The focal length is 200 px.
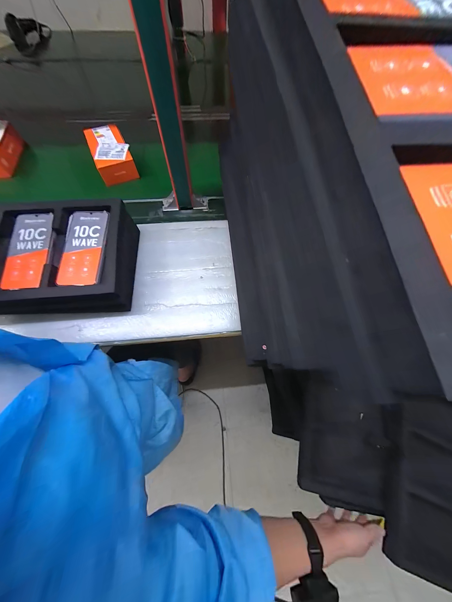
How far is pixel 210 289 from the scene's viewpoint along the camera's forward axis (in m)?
0.48

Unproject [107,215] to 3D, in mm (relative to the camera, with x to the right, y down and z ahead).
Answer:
(-258, -186, 430)

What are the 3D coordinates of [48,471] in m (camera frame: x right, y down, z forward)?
(-0.146, 0.141, 0.163)

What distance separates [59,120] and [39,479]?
1.18m

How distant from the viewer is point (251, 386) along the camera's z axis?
107.5 cm

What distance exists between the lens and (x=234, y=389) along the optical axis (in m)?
1.08

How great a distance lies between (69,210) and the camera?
1.393 ft

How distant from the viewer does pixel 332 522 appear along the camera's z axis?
15.31 inches

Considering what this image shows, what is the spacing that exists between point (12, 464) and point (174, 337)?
0.30 metres

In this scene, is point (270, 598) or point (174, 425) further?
point (174, 425)

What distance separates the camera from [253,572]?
0.897ft

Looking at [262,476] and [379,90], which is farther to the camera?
[262,476]

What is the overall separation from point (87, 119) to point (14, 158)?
30.2 centimetres

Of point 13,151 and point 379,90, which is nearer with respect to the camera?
point 379,90

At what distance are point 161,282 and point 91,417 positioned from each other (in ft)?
1.00

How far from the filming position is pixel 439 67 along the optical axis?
14.3 cm

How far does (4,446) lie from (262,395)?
41.58 inches

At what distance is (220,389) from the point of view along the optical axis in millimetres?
1065

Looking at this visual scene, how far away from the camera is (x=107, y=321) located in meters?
0.45

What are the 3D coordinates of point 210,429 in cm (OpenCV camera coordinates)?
(-7.4, 62.2, 95.3)

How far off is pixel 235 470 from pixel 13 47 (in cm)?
252.5

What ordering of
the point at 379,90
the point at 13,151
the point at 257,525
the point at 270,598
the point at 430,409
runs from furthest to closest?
the point at 13,151 > the point at 430,409 > the point at 257,525 > the point at 270,598 > the point at 379,90

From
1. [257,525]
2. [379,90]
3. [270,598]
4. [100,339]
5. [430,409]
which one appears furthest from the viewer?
[430,409]
